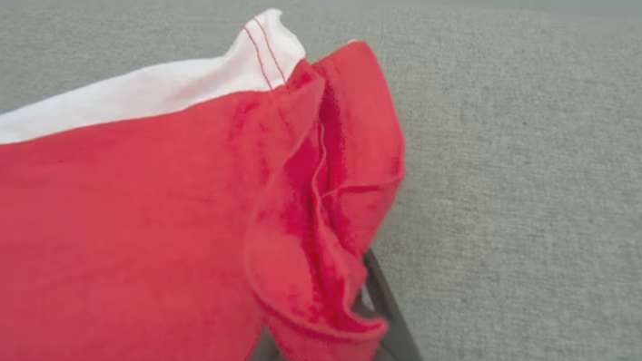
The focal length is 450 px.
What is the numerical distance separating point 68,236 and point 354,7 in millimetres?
184

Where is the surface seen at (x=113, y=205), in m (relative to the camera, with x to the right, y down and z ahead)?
(-0.069, 0.008, 0.149)

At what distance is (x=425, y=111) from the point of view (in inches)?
7.31

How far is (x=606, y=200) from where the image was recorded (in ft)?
0.509

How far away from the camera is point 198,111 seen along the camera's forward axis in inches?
6.87

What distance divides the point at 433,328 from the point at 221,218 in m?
0.073

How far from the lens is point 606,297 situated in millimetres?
131

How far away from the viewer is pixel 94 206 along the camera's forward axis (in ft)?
0.485

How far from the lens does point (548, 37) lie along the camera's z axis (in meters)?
0.225

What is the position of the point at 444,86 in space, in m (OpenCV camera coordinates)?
(0.053, -0.040, 0.197)

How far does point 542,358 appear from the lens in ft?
0.392

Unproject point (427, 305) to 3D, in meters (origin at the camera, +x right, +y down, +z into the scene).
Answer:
(0.031, 0.037, 0.130)

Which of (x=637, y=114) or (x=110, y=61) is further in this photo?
(x=110, y=61)

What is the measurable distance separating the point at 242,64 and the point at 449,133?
0.086 meters

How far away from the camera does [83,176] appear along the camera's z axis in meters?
0.157

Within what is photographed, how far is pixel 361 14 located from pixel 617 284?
17.6 centimetres

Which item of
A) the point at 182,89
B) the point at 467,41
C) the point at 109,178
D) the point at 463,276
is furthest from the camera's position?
the point at 467,41

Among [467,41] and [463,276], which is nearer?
[463,276]

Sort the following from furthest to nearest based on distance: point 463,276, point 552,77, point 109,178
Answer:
point 552,77, point 109,178, point 463,276

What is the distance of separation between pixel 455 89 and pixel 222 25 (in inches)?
4.83

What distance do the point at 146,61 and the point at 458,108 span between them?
0.141m

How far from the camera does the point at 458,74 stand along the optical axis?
0.203 metres

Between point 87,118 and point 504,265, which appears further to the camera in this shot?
point 87,118
